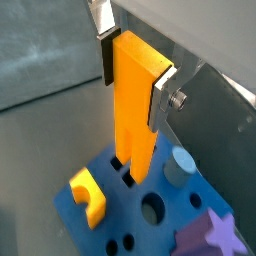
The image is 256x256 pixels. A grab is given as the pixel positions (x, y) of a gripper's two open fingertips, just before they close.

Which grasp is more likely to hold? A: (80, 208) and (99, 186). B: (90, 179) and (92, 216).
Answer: A

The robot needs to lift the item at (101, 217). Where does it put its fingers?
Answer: [[80, 209], [102, 187]]

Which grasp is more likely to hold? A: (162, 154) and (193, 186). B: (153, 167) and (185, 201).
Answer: A

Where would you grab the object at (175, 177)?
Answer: [[162, 156], [192, 183]]

